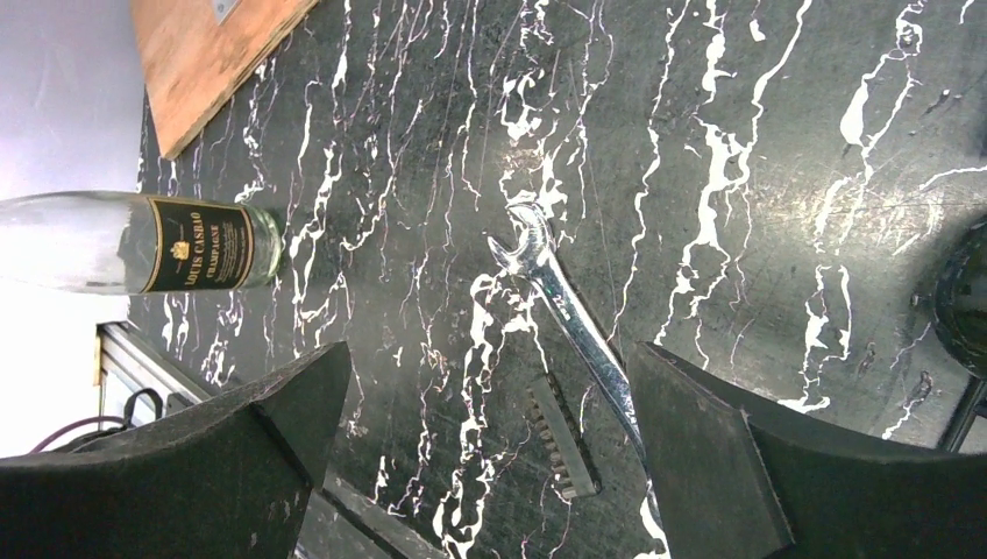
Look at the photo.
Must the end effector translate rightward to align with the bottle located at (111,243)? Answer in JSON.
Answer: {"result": false}
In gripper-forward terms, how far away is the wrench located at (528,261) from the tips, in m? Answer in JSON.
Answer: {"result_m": 0.135}
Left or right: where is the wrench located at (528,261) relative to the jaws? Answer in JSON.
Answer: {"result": "right"}
